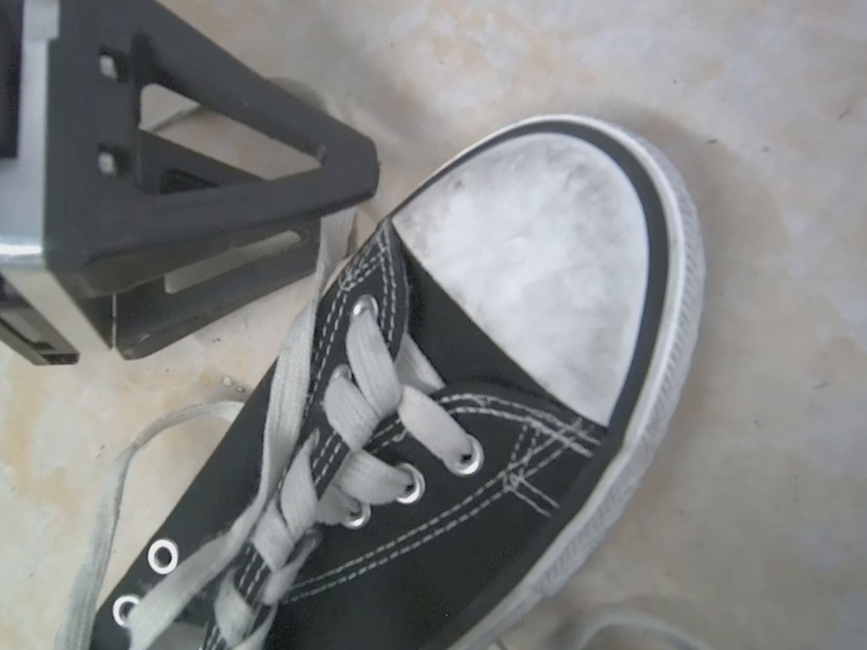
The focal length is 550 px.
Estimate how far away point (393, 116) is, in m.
0.184
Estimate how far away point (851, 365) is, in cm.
12.9
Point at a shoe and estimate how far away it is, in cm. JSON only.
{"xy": [422, 473], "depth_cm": 12.9}
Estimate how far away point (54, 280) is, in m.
0.113
